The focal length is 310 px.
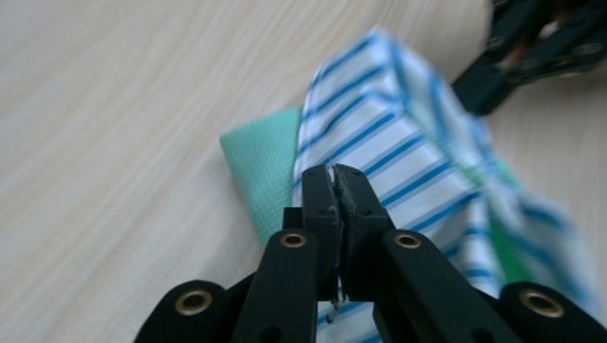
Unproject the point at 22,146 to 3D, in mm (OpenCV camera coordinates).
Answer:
(-160, -14, 176)

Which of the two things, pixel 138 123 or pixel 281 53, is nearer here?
pixel 138 123

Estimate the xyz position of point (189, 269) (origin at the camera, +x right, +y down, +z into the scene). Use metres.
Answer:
(-0.055, 0.047, 0.150)

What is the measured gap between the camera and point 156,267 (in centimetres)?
14.9

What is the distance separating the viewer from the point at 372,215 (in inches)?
2.97

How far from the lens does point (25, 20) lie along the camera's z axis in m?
0.23

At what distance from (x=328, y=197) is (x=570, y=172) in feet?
0.65

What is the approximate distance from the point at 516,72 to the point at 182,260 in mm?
194

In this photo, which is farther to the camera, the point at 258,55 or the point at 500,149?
the point at 258,55

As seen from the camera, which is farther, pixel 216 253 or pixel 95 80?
pixel 95 80

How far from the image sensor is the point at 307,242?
70 millimetres

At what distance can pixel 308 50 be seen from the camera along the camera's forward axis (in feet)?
0.76

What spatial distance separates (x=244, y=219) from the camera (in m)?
0.16

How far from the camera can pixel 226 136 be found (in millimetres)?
165

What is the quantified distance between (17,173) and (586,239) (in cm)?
31.7

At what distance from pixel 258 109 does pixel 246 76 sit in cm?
3.0

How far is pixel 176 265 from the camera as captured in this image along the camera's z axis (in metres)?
0.15
